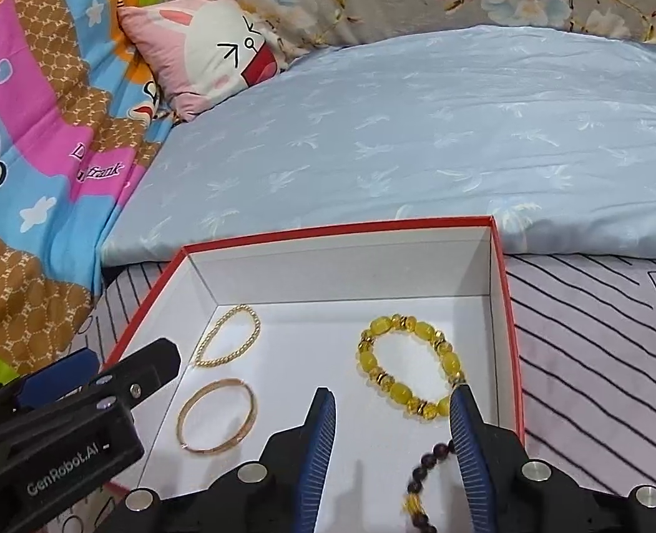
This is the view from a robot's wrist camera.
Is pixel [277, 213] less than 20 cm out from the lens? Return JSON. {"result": false}
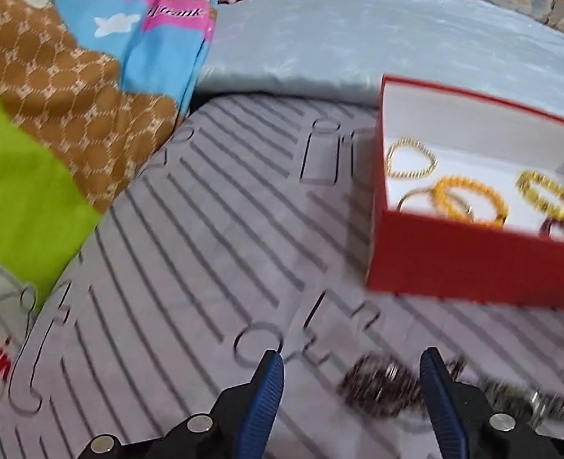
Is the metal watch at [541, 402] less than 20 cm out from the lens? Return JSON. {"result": true}
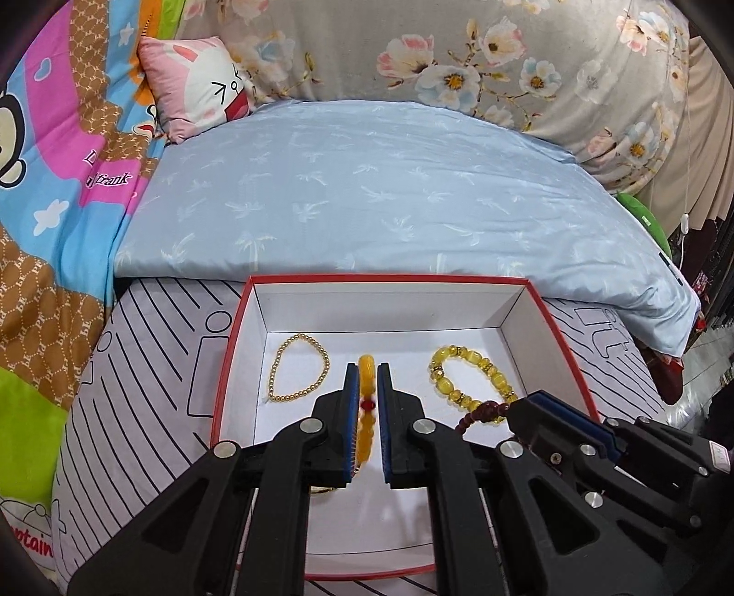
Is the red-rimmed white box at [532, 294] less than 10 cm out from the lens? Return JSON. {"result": false}
